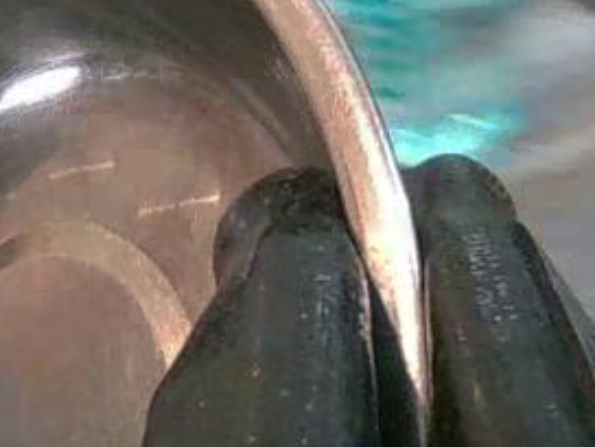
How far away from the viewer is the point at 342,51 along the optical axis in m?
0.09

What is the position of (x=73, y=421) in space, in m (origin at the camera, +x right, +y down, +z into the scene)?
(-0.035, 0.031, 0.141)

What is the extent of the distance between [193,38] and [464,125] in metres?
0.18

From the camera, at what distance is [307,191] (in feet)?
0.28

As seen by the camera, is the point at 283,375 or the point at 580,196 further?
the point at 580,196

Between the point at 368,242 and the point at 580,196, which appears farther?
the point at 580,196

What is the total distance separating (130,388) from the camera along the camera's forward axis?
13.8 cm

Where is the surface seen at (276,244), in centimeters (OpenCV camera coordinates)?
(-0.2, 0.2, 7.5)

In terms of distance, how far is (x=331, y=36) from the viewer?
0.09 m

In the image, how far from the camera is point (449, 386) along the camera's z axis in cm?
6.5

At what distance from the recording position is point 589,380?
6.4cm

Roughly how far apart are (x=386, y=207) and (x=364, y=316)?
0.036 feet

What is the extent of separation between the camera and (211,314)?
73 millimetres

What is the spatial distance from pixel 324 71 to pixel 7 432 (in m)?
0.09

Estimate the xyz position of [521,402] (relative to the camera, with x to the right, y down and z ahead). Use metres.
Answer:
(0.016, 0.012, 0.062)

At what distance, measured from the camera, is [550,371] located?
0.06 m

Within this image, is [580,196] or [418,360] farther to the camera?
[580,196]

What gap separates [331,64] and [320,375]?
0.110 ft

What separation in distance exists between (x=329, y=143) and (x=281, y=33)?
0.01 m

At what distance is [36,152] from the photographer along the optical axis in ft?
0.51
